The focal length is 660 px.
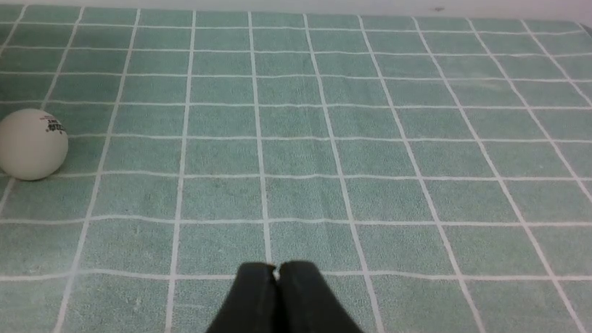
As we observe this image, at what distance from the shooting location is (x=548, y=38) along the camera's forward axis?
1.833ft

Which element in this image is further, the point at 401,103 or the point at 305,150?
the point at 401,103

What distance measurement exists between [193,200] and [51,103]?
14.4 cm

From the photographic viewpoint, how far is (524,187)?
395 millimetres

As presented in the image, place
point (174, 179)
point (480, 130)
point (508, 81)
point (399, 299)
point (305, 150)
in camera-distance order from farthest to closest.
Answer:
point (508, 81) → point (480, 130) → point (305, 150) → point (174, 179) → point (399, 299)

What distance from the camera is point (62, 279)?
1.030ft

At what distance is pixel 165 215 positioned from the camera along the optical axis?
35.6cm

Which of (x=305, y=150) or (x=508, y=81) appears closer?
(x=305, y=150)

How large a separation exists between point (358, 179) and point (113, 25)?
267mm

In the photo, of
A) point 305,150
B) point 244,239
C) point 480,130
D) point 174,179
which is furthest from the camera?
point 480,130

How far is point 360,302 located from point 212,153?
0.140m

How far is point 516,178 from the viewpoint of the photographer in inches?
15.85

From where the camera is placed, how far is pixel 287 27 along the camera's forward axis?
1.801 ft

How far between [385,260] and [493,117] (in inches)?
6.53

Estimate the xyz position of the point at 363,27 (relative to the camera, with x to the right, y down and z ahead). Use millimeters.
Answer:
(57, -118, 556)

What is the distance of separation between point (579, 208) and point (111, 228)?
0.851ft

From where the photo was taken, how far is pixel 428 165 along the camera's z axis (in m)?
0.407

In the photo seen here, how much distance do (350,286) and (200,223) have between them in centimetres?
8.7

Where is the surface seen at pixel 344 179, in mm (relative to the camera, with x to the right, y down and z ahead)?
(28, 8, 391)

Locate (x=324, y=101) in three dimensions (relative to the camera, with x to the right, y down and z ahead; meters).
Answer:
(0.020, -0.046, 0.460)

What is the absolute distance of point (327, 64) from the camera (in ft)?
1.652

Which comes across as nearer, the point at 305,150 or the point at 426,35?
the point at 305,150

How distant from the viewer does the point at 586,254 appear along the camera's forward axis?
354 millimetres
